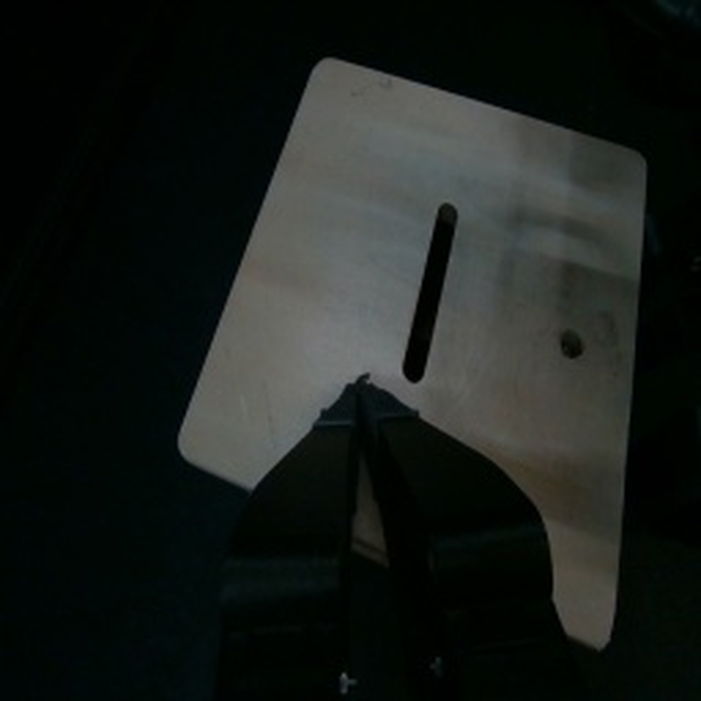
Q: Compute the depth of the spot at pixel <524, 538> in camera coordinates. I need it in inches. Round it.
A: 3 in.
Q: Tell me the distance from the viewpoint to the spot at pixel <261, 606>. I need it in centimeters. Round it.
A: 7 cm.
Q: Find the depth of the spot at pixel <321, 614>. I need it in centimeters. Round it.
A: 7 cm.
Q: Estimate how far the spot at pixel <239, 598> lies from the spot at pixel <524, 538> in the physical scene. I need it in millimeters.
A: 48 mm.
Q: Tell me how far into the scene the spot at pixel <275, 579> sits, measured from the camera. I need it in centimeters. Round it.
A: 7 cm.
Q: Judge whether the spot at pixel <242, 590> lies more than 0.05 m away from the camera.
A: Yes.
